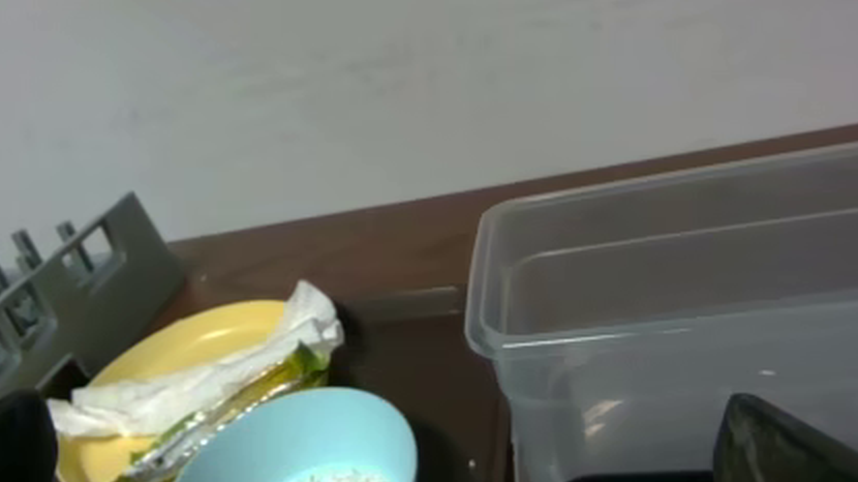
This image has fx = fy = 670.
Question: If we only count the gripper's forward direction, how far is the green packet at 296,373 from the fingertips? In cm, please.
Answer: about 24.3 centimeters

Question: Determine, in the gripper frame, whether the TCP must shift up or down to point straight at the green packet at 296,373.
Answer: down

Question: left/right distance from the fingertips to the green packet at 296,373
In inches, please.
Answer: 1.9 inches left

